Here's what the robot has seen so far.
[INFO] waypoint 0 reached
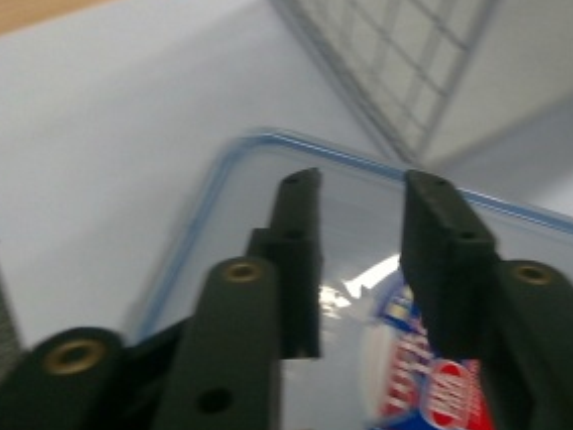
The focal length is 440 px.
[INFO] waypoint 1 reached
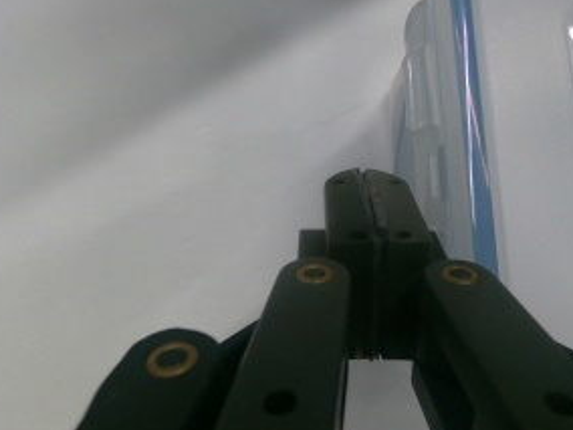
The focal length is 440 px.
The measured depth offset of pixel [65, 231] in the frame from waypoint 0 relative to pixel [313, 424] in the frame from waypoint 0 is 4.4 centimeters.
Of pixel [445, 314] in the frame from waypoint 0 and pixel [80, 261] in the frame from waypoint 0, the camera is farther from pixel [80, 261] in the frame from waypoint 0.
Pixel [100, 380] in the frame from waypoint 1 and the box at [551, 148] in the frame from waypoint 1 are 17.1 centimeters apart.
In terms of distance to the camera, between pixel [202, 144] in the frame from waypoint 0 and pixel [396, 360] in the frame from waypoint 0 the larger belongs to pixel [202, 144] in the frame from waypoint 0.
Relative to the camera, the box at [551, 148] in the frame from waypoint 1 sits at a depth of 15.3 centimeters.
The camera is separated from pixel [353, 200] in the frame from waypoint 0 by 22.0 centimeters.
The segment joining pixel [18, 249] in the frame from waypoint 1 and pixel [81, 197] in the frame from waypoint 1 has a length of 2.3 centimeters.
